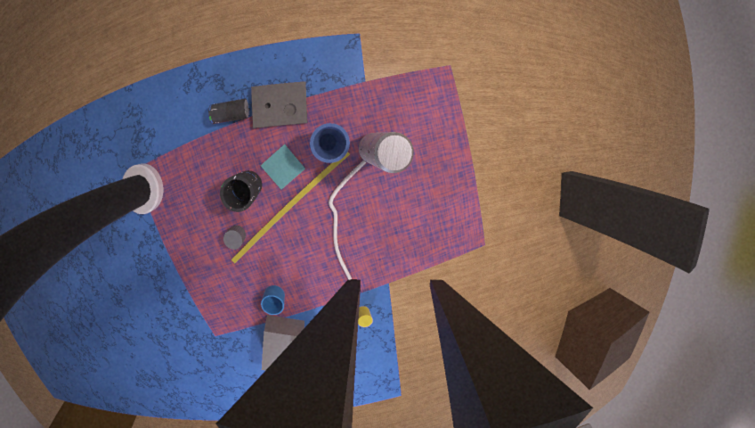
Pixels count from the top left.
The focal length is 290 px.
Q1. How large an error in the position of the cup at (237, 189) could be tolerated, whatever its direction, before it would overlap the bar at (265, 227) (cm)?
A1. 4.6

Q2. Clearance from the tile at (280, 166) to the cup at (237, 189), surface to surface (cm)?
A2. 1.4

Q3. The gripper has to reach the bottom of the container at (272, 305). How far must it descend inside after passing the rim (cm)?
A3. 3.5

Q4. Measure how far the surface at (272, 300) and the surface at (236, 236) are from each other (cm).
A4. 15.1

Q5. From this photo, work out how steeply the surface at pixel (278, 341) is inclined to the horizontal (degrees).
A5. 0

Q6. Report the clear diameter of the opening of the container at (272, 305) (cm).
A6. 3.8

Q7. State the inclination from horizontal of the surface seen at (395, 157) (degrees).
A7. 0

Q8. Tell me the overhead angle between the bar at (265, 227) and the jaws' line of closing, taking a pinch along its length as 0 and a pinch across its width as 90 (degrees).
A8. 41

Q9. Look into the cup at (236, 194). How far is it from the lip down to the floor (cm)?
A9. 7.5

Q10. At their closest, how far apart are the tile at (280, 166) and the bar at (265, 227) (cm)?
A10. 2.3

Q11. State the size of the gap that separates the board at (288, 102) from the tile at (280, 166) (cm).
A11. 3.2

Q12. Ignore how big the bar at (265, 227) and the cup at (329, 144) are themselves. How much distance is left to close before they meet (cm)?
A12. 1.1

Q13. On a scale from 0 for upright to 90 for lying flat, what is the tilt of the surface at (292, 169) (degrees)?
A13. 90

